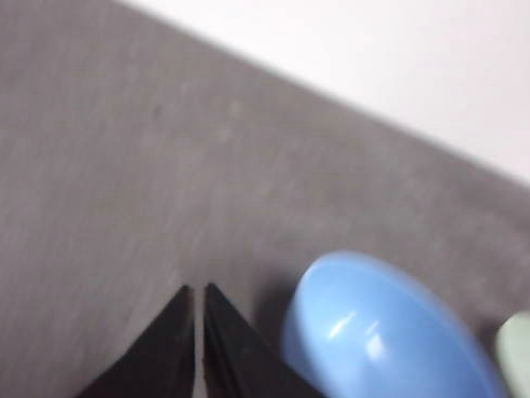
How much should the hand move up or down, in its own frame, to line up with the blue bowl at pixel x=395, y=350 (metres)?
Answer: It's 0.15 m down.
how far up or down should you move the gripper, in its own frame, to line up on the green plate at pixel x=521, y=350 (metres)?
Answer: The gripper should go 0.22 m down.
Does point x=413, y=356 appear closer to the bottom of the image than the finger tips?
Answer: Yes.
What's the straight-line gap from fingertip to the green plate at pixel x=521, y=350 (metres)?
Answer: 0.44 m from the fingertips.
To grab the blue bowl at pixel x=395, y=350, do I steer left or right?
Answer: Right, I think.
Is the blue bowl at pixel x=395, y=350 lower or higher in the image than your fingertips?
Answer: The blue bowl at pixel x=395, y=350 is lower in the image.
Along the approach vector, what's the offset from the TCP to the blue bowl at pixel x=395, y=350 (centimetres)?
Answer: Around 17 cm forward.
